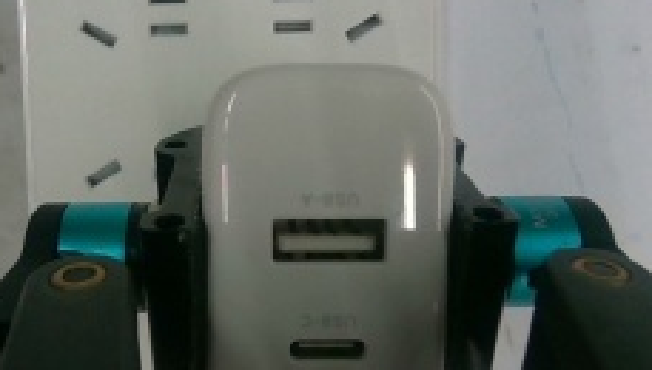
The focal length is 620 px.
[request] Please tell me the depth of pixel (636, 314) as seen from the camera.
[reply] 2.9 in.
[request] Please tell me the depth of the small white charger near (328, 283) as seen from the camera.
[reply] 3.4 in.
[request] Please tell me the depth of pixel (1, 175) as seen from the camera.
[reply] 5.8 in.
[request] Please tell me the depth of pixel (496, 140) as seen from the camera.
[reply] 6.3 in.
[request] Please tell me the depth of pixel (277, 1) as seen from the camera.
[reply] 4.9 in.
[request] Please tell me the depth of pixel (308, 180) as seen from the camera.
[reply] 3.4 in.
